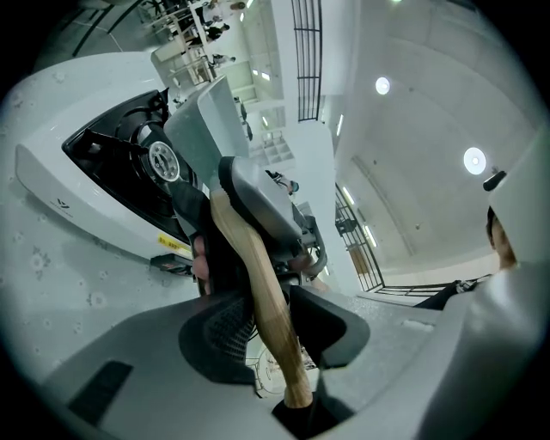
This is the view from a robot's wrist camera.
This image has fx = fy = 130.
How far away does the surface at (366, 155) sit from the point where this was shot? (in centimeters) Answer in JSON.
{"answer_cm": 414.0}

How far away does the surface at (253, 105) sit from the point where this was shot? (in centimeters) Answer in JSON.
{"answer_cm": 295.0}

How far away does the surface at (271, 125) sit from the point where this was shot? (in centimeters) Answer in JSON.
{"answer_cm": 350.4}

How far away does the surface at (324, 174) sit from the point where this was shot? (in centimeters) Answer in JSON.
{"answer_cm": 278.4}

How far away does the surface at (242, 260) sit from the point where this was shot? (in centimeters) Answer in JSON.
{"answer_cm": 9.1}

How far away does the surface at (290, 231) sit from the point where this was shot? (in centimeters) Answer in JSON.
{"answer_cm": 10.1}

